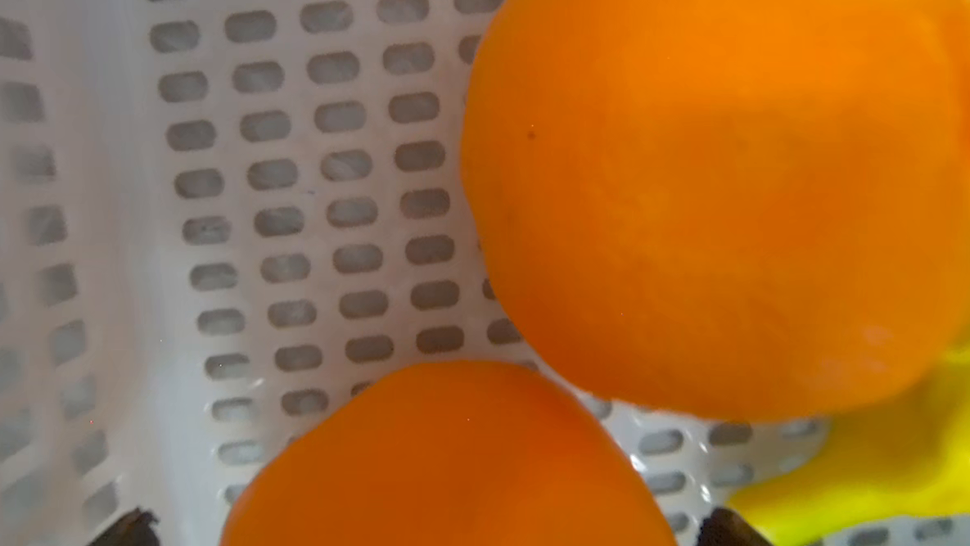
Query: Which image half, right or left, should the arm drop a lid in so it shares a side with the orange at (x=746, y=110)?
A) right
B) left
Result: A
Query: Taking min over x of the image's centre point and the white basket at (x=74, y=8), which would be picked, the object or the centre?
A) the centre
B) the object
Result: B
